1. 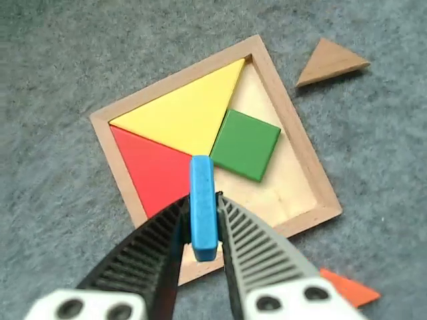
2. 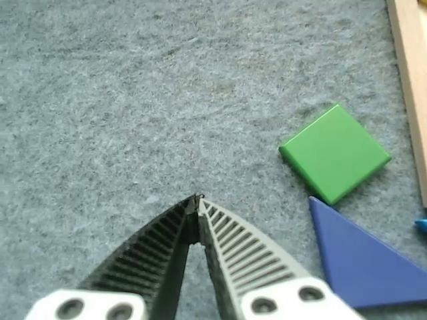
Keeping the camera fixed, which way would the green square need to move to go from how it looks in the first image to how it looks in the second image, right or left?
right

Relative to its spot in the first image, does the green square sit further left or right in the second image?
right

